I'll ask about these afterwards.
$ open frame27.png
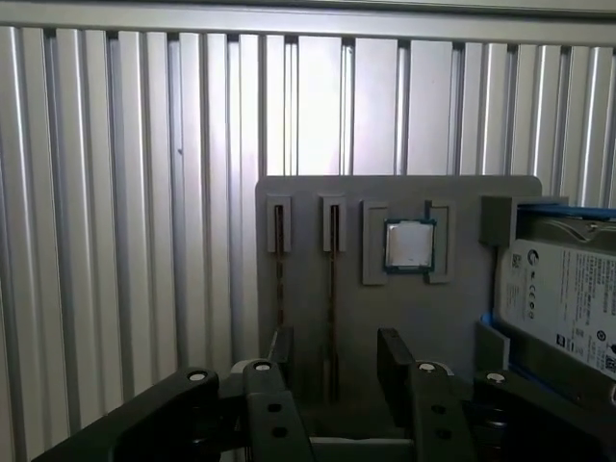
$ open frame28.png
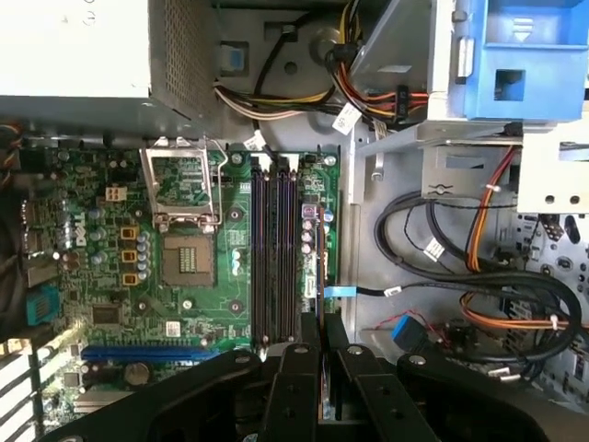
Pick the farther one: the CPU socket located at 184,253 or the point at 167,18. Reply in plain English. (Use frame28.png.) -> It would be the CPU socket located at 184,253.
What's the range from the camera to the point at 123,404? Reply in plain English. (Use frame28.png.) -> Its depth is about 8.5 cm.
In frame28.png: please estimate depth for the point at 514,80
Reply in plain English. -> Close to 13.1 cm.
